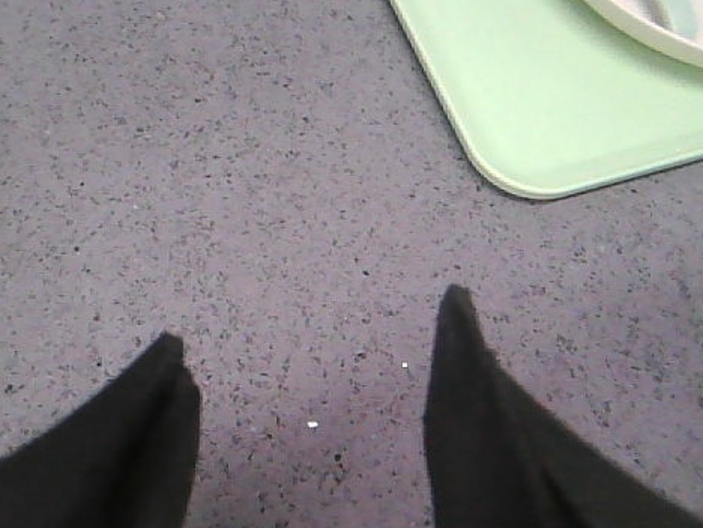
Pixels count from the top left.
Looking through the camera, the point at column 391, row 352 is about 30.9 centimeters away.
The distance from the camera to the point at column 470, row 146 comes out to 34.6 centimeters.
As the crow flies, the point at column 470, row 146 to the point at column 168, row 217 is 14.3 centimeters.
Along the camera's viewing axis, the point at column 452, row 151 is 35.9 centimeters out.
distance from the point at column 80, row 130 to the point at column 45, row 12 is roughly 7.7 centimeters
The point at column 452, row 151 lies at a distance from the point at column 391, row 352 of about 10.9 centimeters.
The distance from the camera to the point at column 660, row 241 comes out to 34.9 centimeters.
